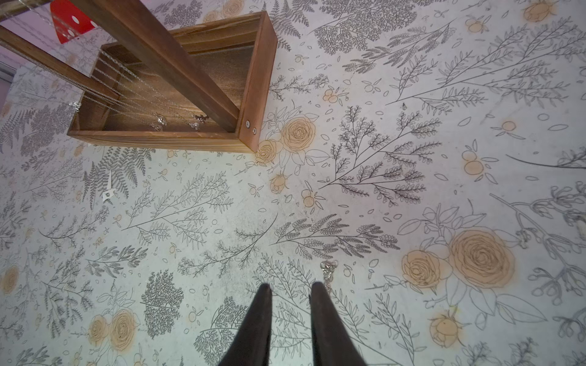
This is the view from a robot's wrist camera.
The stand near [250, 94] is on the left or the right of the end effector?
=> Left, as far as I can tell.
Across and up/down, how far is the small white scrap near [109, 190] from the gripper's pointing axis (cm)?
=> The gripper should go 23.7 cm to the left and 4.5 cm down.
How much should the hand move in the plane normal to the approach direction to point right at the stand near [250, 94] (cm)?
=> To center the stand near [250, 94] on the tool axis, the gripper moves 4.2 cm to the left and 6.5 cm up.
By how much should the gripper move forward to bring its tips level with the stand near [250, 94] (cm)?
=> 16.2 cm more.
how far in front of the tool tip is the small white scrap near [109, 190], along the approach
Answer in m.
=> 0.168 m or so.
